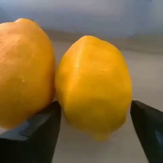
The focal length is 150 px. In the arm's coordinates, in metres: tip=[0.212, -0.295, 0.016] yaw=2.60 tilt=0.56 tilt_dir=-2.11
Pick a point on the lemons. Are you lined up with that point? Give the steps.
Lemons: pixel (93, 86)
Spot straight below the gripper: (98, 107)
Error right in the picture: about -0.005 m
Error up in the picture: about 0.011 m
Picture right, in the arm's axes = (cos(yaw), sin(yaw)) = (cos(2.60), sin(2.60)) = (-0.857, 0.516)
Picture up, in the arm's axes = (-sin(yaw), cos(yaw)) = (-0.516, -0.857)
Move = error right * picture right + error up * picture up = -0.005 * (-0.857, 0.516) + 0.011 * (-0.516, -0.857) = (-0.001, -0.012) m
New position = tip + move = (0.212, -0.295) + (-0.001, -0.012) = (0.211, -0.307) m
Distance to move = sqrt((-0.001)^2 + (-0.012)^2) = 0.012 m
Lined up (within 0.02 m)? 0.012 < 0.02, so yes
